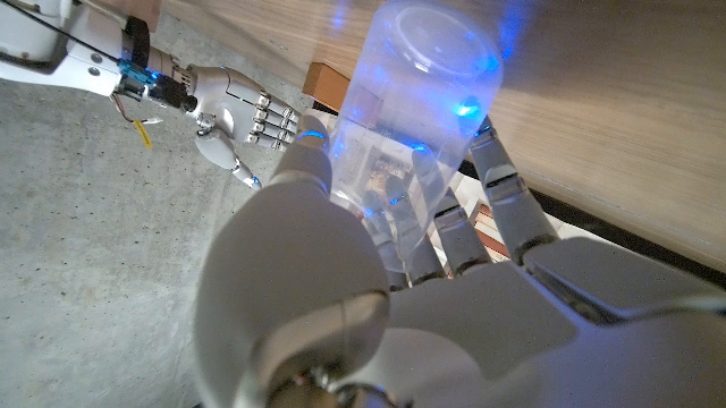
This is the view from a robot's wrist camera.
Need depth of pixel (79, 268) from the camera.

0.685 meters

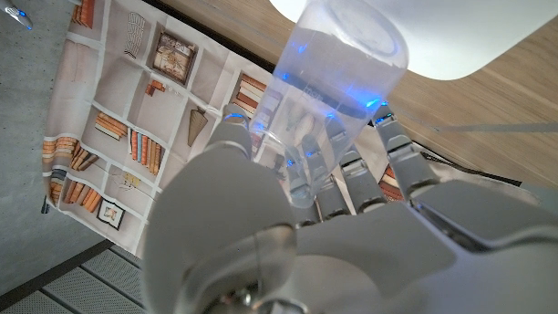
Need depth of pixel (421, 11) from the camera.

0.136 meters

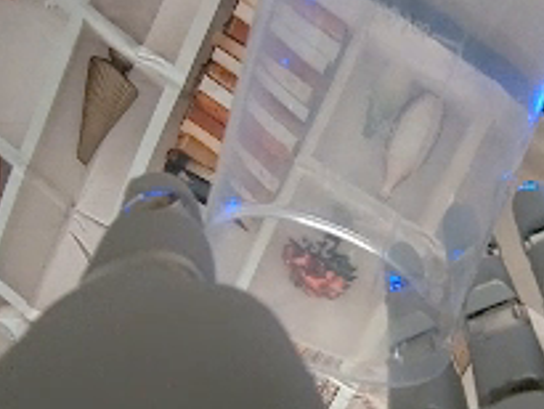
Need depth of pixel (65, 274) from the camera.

0.817 meters

